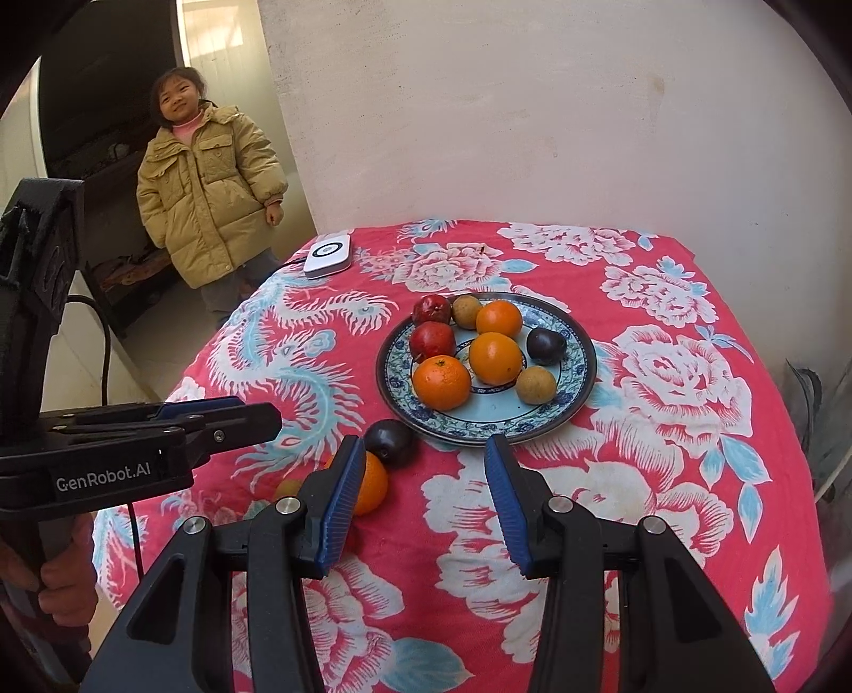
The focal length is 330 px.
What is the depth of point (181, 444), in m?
0.078
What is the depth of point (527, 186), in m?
0.371
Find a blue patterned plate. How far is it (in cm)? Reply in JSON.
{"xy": [492, 410], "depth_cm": 19.4}
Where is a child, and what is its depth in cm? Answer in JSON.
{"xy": [211, 188], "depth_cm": 65.1}
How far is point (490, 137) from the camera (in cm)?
33.8
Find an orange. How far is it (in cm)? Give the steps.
Position in the image: (442, 381)
Edge pixels: (415, 392), (469, 374)
Span in the image = √((469 − 415)² + (392 − 374)²) = 57 px
Actual span ≈ 3.3 cm
Depth = focal length × actual span / span in the image = 330 × 3.3 / 57 = 19.1 cm
